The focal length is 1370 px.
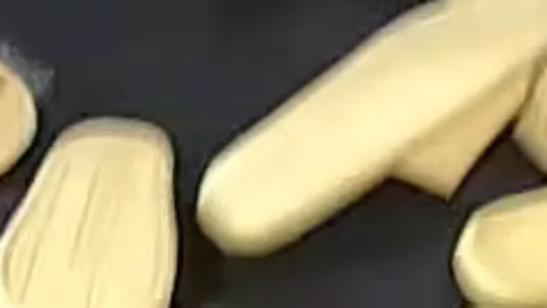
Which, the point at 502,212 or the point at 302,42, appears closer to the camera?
the point at 502,212

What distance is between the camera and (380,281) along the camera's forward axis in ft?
2.860

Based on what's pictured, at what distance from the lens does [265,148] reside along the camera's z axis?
0.913 m

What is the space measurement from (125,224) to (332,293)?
0.141 meters

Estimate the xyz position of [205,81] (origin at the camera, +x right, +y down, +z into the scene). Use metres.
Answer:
(-0.049, -0.052, 0.994)

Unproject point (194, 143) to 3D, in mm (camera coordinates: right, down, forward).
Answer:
(-54, -7, 938)

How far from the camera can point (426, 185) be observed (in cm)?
91.1

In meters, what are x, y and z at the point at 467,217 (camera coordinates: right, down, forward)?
(0.127, 0.042, 0.908)

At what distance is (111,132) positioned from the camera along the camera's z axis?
0.914 meters

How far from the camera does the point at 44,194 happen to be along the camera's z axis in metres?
0.838

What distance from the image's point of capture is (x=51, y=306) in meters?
0.745

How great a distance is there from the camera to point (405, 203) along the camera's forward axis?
0.928m

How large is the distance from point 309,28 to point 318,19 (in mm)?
14

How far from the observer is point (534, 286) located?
2.792 feet

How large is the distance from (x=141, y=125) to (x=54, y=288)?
204 millimetres

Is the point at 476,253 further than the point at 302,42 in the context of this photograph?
No

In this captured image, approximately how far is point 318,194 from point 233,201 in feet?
0.179

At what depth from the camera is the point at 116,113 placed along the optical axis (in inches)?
37.45

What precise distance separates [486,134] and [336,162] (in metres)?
0.110

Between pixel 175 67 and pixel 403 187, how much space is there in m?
0.195
